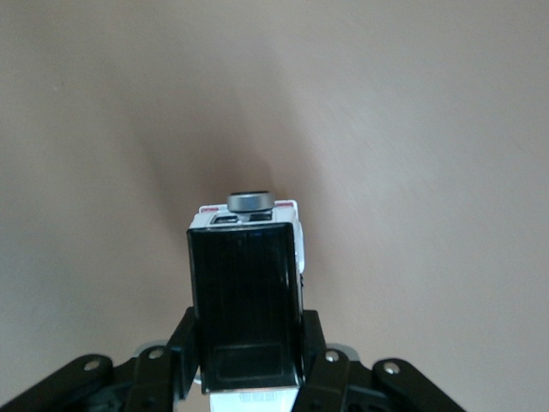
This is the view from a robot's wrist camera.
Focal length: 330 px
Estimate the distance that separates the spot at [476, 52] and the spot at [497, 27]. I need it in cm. I'd say 1.9cm.
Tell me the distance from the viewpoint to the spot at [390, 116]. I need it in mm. Looks like 224mm.
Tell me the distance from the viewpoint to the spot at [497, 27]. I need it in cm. 21.0cm.
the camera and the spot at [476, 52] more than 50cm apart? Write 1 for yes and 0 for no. 0
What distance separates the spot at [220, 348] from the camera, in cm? 14.2cm or so.
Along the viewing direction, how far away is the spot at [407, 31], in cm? Depth: 21.4cm.
